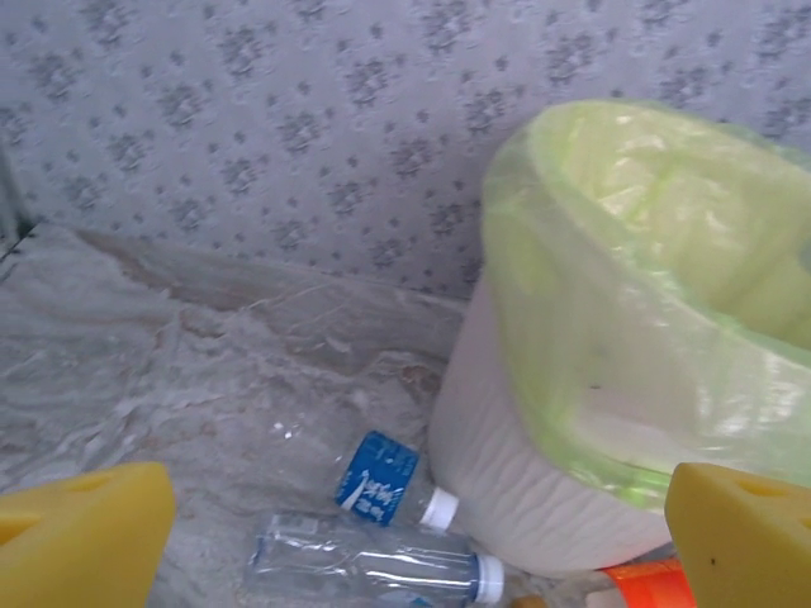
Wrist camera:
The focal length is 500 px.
Operator: Work out where to send the fingers, relative to themselves, to reach the bottle @ (317, 557). Answer in mm.
Robot: Left 70 mm, down 243 mm, forward 170 mm.
